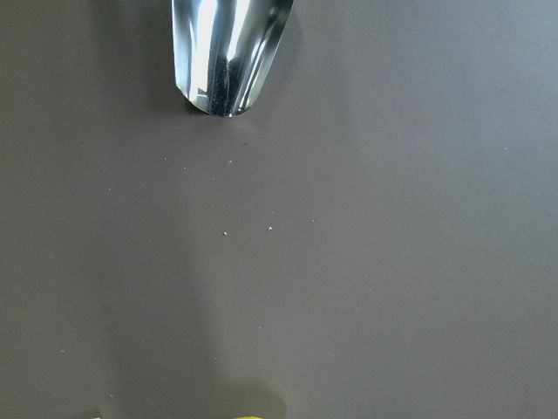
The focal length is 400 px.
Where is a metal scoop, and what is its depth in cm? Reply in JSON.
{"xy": [225, 39], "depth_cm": 33.3}
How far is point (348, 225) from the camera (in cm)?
35.9
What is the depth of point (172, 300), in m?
0.353
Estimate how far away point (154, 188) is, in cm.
35.2
